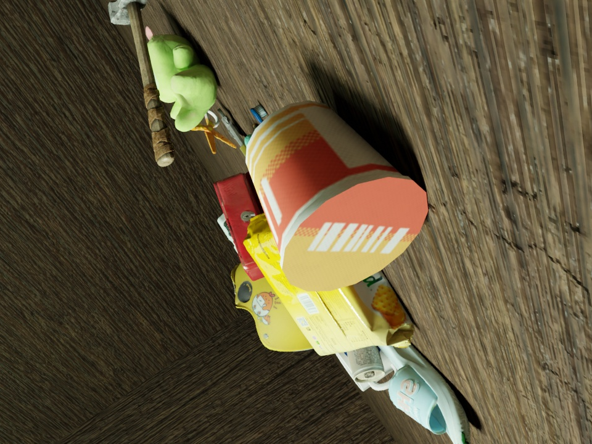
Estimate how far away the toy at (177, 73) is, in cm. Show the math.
Endpoints: (166, 34), (193, 129)
Physical size ~ 17.2 cm
Apparent size = sqrt((193 - 166)**2 + (129 - 34)**2) = 99 px
Focal length ~ 570 px
Distance from the camera = focal length * physical size / apparent size = 570 * 17.2 / 99 = 99.0 cm
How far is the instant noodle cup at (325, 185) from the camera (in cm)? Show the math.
Endpoints: (252, 133), (396, 258)
Physical size ~ 16.0 cm
Apparent size = sqrt((396 - 252)**2 + (258 - 133)**2) = 191 px
Distance from the camera = focal length * physical size / apparent size = 570 * 16.0 / 191 = 47.7 cm
